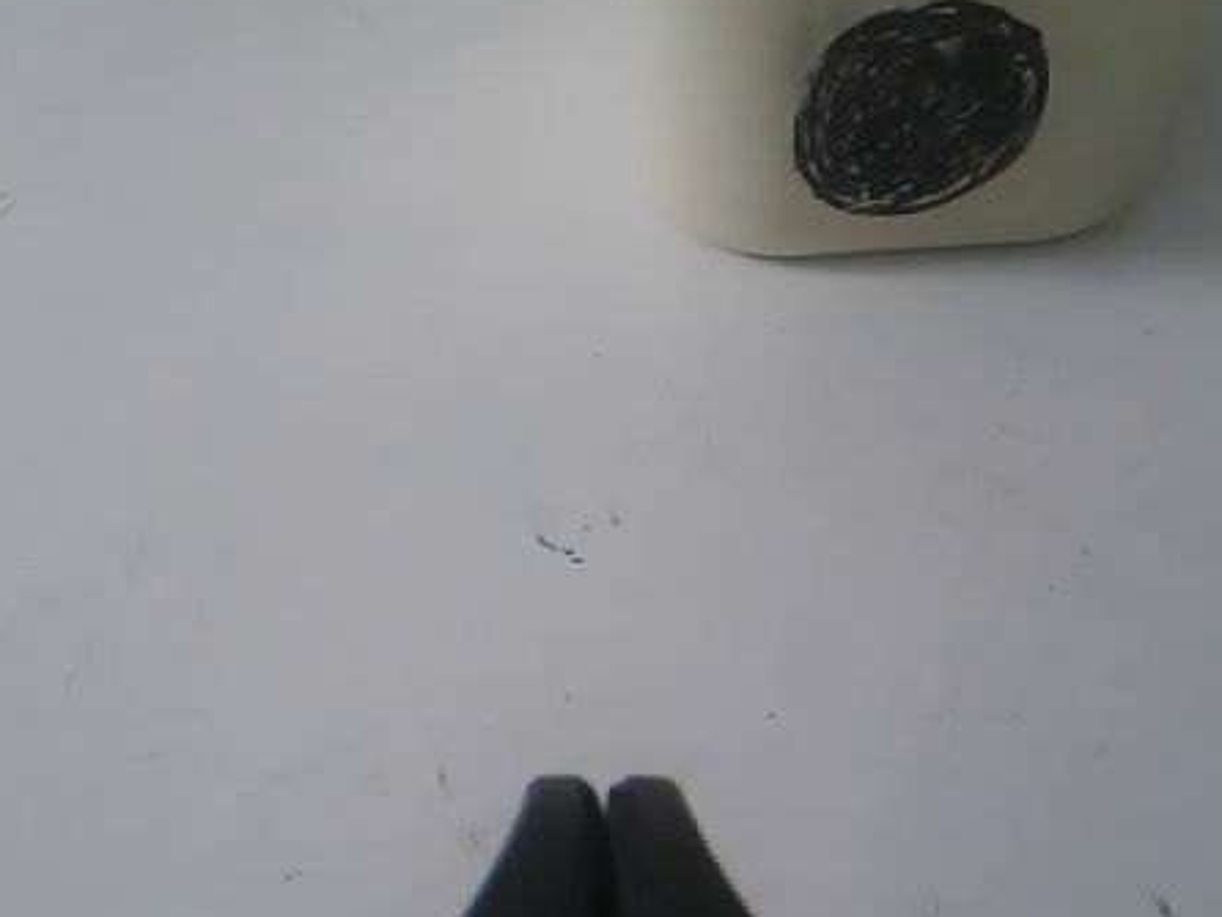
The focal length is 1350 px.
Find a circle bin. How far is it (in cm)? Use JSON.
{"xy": [918, 83], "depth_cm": 34.9}
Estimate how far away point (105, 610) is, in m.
0.313
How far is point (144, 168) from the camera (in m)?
0.472
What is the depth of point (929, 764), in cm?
27.0
